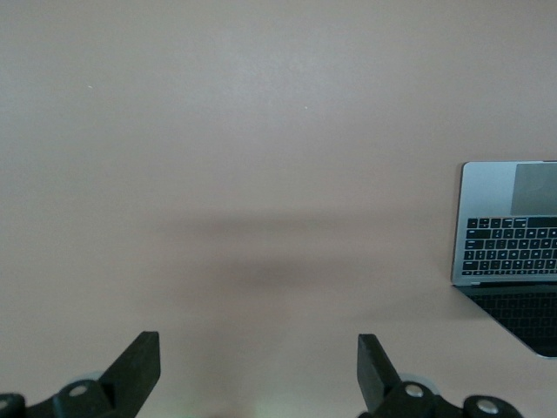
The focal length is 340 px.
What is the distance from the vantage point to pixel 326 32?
1.604ft

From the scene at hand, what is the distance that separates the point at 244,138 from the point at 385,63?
0.785 feet

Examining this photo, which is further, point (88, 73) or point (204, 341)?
point (204, 341)

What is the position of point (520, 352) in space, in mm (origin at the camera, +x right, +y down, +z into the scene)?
(432, 251, 603)

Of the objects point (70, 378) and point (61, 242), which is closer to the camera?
point (61, 242)

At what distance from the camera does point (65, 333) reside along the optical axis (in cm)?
58.7

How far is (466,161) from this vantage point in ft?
1.744

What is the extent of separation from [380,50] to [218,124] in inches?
10.48

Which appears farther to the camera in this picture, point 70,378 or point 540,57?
point 70,378

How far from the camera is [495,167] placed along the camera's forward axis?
0.531 metres

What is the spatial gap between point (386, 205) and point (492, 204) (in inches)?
6.73

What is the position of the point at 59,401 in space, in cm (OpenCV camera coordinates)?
(-6.5, 5.5, 9.8)

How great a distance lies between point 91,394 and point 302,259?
1.547ft

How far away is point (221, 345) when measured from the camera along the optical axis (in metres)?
0.595

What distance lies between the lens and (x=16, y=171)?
1.729ft

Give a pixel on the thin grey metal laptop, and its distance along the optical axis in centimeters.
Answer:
(509,252), 56.1 centimeters

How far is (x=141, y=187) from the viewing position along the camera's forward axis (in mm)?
535

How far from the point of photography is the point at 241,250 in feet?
1.833
